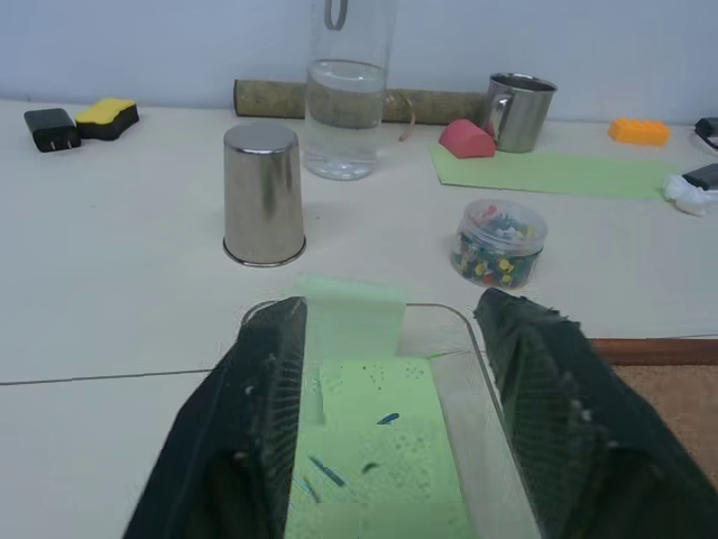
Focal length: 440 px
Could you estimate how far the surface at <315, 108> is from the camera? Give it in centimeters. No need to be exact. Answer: 40 cm
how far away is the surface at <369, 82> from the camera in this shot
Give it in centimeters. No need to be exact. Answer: 39 cm
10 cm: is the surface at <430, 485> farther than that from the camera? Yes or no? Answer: yes
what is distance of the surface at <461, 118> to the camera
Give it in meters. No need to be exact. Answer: 0.56 m
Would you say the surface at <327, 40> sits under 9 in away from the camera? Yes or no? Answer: no
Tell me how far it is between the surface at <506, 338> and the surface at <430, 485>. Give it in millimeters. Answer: 132 mm
